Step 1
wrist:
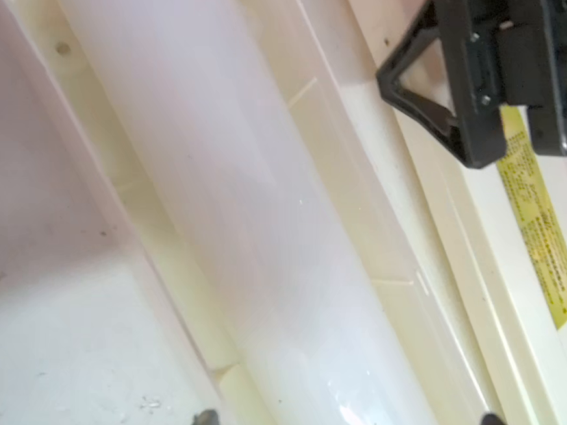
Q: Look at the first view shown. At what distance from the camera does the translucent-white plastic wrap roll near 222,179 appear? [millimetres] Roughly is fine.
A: 150 mm
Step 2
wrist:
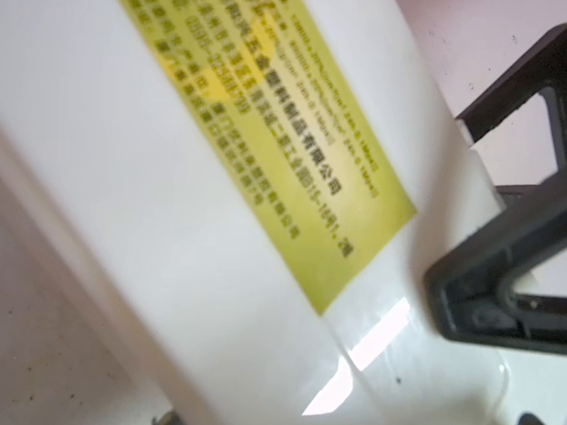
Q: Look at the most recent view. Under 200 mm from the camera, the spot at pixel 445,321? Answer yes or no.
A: Yes
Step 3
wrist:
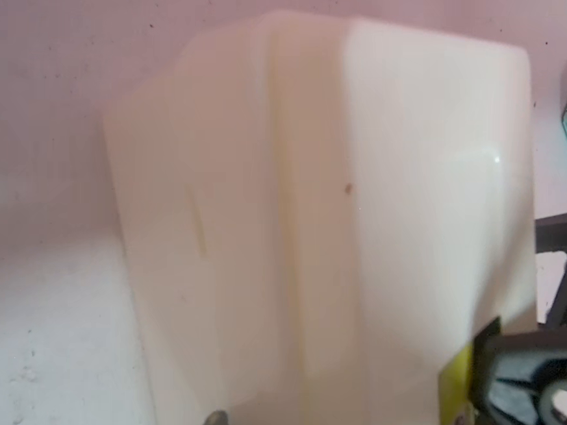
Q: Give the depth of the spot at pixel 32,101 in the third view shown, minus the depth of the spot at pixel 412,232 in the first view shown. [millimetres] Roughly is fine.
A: -110 mm
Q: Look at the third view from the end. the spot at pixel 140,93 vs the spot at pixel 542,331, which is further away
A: The spot at pixel 542,331
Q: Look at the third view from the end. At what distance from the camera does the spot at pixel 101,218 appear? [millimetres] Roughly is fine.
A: 185 mm
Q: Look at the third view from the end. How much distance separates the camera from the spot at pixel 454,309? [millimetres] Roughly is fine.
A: 240 mm
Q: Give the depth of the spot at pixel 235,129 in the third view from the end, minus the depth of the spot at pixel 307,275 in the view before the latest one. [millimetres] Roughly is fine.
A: 67 mm
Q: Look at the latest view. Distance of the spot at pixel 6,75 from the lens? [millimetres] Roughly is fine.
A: 120 mm
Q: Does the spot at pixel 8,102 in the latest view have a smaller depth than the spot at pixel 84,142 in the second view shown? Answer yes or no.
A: No
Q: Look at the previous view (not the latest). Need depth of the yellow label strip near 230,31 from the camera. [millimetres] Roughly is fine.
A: 76 mm
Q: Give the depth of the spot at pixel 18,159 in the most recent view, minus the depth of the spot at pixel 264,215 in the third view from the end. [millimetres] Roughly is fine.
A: -29 mm
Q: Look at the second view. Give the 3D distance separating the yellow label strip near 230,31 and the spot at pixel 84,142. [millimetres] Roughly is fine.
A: 30 mm
